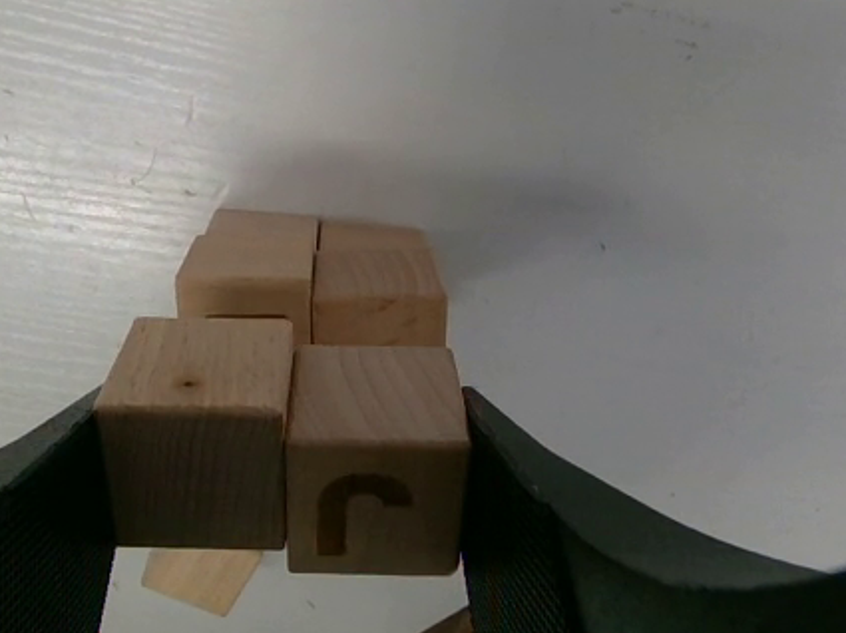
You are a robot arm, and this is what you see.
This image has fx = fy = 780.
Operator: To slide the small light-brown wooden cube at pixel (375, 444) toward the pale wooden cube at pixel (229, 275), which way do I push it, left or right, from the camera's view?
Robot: left
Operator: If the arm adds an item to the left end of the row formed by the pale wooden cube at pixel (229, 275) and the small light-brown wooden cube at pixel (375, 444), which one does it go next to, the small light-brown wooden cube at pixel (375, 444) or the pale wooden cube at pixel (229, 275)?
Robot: the pale wooden cube
